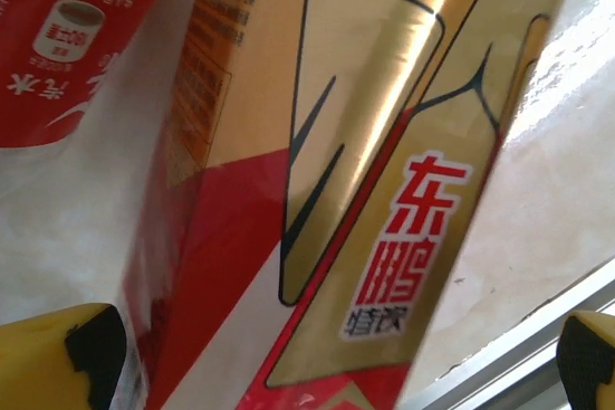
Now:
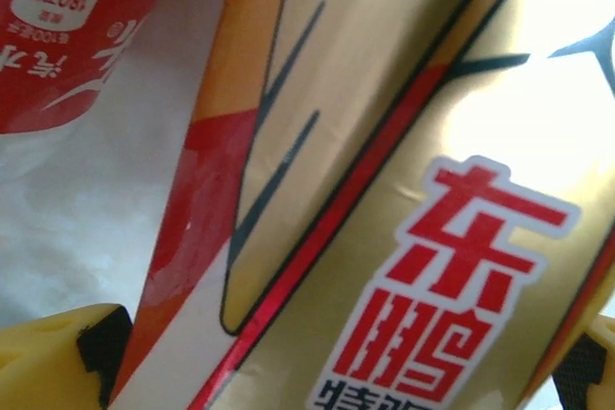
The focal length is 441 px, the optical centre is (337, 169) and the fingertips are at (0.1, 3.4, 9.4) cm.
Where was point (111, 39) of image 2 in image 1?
[100, 68]
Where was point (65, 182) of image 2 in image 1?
[46, 202]
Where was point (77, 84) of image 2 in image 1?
[72, 105]
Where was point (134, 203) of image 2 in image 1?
[114, 215]
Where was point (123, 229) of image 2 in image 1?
[104, 240]
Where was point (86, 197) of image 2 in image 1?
[70, 213]
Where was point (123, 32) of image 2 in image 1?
[108, 63]
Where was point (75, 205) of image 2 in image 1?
[55, 223]
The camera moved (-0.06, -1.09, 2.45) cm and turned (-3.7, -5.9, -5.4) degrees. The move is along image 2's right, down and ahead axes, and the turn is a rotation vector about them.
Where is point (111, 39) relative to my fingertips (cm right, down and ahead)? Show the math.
Match in image 1: (100, 68)
Lens distortion: small
Without the rotation = (100, 68) rotated by (3.7, 5.9, 5.4) degrees = (163, 24)
Disparity in x = 163 - 111 = 52 px
Pixels from centre = 163 - 337 = -174 px
Depth = (focal length * move right - pixels from centre * move ahead) / disparity = (441 * (-0.06) - (-174) * 2.45) / 52 = (-26.46 - (-426.3)) / 52 = 399.84 / 52 = 7.7 cm
Right of the camera = (x - centre x) * depth / focal length = (111 - 337) * 7.7 / 441 = -3.9 cm
Down from the camera = (y - centre y) * depth / focal length = (39 - 169) * 7.7 / 441 = -2.3 cm
Offset = (right, down, depth) - fingertips = (-3.9, -2.3, 7.7) - (0.1, 3.4, 9.4) = (-4.0, -5.7, -1.7) cm
Would the fingertips close on that exact spot? no
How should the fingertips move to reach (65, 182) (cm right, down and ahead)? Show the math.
Match in image 1: (46, 202)
Lens distortion: small
Without the rotation = (46, 202) rotated by (3.7, 5.9, 5.4) degrees = (107, 149)
Disparity in x = 107 - 65 = 42 px
Pixels from centre = 107 - 337 = -230 px
Depth = (focal length * move right - pixels from centre * move ahead) / disparity = (441 * (-0.06) - (-230) * 2.45) / 42 = (-26.46 - (-563.5)) / 42 = 537.04 / 42 = 12.8 cm
Right of the camera = (x - centre x) * depth / focal length = (65 - 337) * 12.8 / 441 = -7.9 cm
Down from the camera = (y - centre y) * depth / focal length = (182 - 169) * 12.8 / 441 = 0.4 cm
Offset = (right, down, depth) - fingertips = (-7.9, 0.4, 12.8) - (0.1, 3.4, 9.4) = (-8.0, -3.0, 3.4) cm
Would the fingertips close on that exact spot? no
